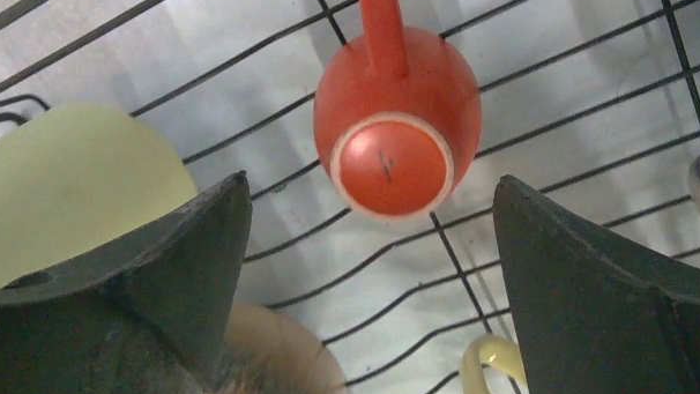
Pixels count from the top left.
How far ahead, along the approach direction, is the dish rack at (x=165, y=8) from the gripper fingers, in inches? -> 4.0 inches
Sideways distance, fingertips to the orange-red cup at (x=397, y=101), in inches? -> 0.3 inches right
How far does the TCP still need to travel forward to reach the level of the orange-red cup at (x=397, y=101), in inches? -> 0.8 inches
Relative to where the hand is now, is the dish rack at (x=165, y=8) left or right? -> left
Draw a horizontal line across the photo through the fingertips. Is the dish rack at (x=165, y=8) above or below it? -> above
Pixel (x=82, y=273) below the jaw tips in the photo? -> yes
